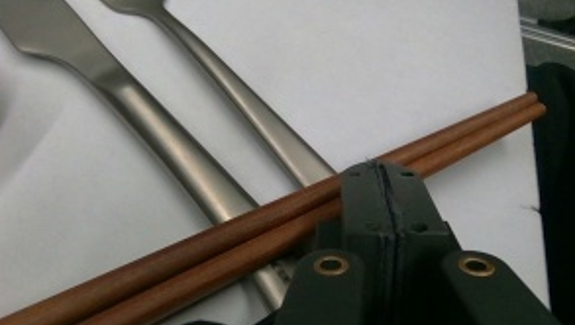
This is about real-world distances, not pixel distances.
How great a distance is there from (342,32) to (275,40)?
26 millimetres

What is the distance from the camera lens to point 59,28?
14.5 cm

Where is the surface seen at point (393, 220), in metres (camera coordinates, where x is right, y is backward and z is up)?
(0.020, -0.078, -0.011)

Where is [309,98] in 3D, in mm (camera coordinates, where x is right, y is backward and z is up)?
(8, -142, 21)

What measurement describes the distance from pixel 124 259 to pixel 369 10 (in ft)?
0.41

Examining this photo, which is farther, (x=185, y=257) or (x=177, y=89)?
(x=177, y=89)

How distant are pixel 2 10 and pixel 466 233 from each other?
160mm

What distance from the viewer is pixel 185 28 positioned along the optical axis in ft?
0.49

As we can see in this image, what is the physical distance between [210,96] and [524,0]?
4.051ft

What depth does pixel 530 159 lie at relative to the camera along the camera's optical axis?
134 mm

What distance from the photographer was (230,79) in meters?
0.14

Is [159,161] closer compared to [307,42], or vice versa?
[159,161]

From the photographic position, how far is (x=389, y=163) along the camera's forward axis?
0.10 metres

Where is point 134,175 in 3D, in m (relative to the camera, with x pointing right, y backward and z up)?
(-0.042, -0.123, -0.004)

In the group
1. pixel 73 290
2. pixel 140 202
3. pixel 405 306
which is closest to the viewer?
pixel 405 306

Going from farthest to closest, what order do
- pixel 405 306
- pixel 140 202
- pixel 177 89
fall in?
pixel 177 89 > pixel 140 202 > pixel 405 306

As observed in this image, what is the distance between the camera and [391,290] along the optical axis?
7.4 cm

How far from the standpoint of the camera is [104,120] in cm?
13.2

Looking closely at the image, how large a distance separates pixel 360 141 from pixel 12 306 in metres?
0.10

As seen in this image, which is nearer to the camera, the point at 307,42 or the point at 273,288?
the point at 273,288

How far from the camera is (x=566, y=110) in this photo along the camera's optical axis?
243 mm

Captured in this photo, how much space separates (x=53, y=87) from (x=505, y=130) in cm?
14.1

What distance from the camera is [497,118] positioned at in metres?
0.13
